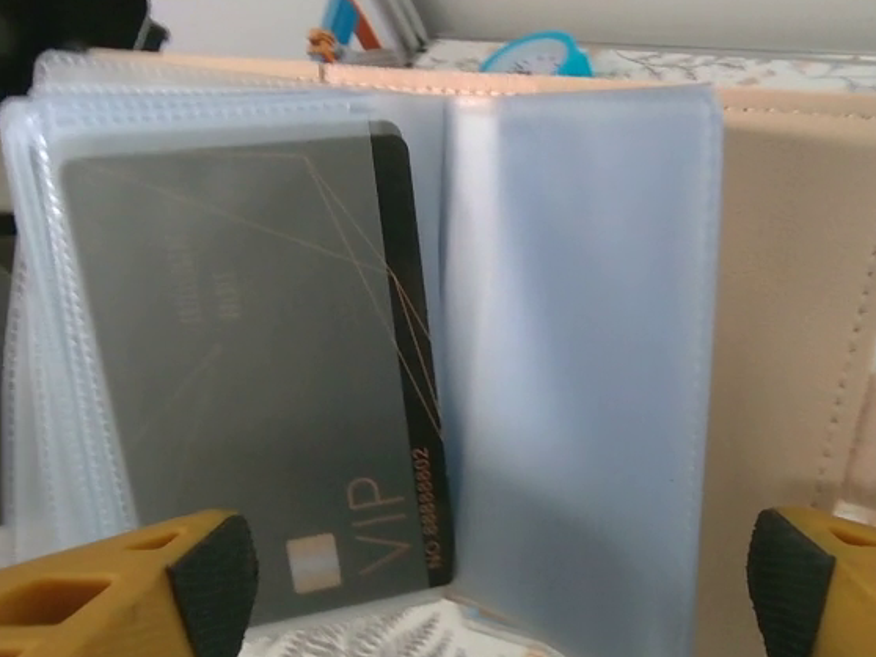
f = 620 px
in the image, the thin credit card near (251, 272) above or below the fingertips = above
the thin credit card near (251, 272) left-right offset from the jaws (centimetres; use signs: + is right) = -4
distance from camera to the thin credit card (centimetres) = 10
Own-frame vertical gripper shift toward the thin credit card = up
